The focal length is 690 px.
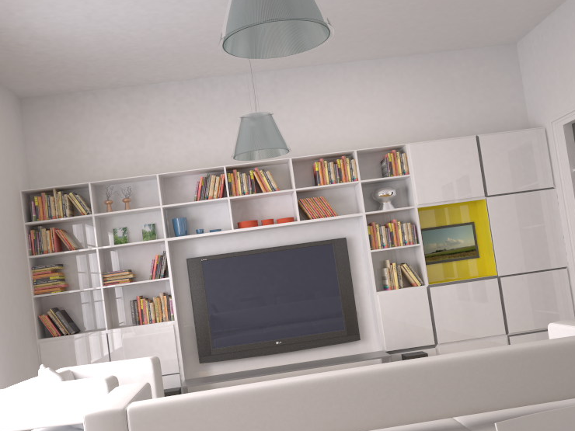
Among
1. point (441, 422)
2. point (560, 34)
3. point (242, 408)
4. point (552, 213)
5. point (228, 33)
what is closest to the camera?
point (228, 33)

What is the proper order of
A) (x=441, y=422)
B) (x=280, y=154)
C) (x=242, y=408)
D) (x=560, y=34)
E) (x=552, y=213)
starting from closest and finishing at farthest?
(x=242, y=408)
(x=441, y=422)
(x=280, y=154)
(x=560, y=34)
(x=552, y=213)

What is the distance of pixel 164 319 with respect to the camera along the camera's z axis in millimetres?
6827

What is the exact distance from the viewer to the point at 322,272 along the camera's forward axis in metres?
7.09

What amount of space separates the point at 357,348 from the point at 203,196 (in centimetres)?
223

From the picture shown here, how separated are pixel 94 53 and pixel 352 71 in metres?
2.74

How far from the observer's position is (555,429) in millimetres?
1577

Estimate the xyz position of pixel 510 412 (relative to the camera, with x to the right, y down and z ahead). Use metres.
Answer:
(1.06, 0.94, 3.26)

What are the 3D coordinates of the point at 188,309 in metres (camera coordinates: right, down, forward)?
(-1.01, 0.96, 7.05)

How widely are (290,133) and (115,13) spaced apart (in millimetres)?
2506

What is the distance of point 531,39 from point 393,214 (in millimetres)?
2345

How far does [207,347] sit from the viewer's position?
6.95 meters

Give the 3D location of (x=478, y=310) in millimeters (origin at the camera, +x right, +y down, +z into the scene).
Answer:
(1934, 961, 6934)

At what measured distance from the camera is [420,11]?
6226mm

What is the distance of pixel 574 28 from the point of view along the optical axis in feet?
20.9

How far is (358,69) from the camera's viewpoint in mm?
7487

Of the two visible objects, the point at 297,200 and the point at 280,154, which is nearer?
the point at 280,154

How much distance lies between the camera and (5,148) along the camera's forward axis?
21.4ft

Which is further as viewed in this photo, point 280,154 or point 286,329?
point 286,329

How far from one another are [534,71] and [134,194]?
438 centimetres

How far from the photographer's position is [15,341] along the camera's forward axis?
606 centimetres

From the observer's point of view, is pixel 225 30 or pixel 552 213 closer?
pixel 225 30

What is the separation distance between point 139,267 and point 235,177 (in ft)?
4.42
